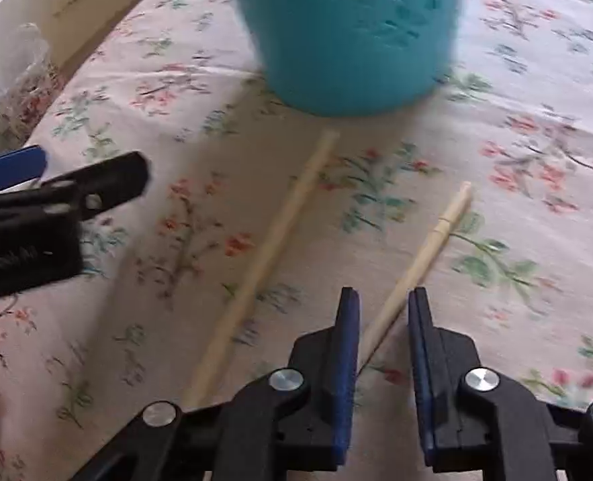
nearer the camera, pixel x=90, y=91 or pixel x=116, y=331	pixel x=116, y=331
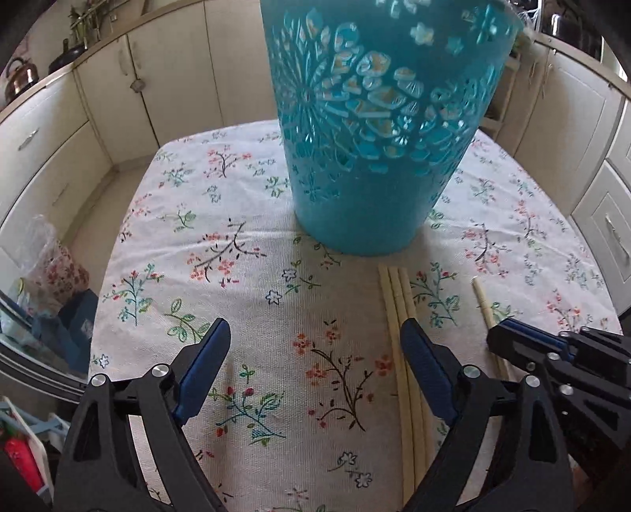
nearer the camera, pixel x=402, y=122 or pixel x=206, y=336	pixel x=402, y=122
